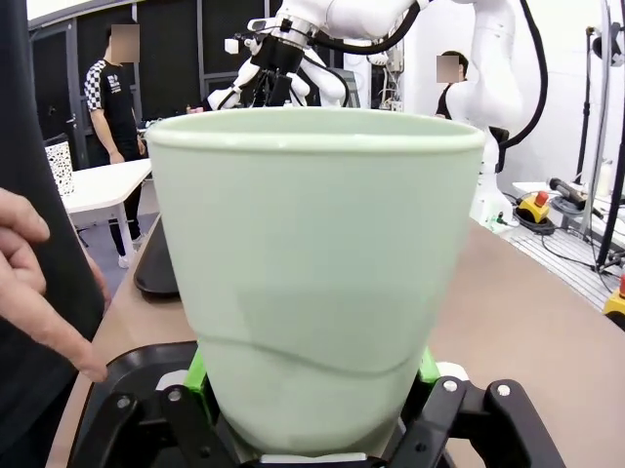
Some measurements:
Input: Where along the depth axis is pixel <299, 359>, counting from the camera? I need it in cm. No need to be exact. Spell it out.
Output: seven centimetres
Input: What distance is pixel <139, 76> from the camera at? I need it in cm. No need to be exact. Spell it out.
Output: three hundred ninety-four centimetres
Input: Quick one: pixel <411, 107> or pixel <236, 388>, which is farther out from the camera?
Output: pixel <411, 107>
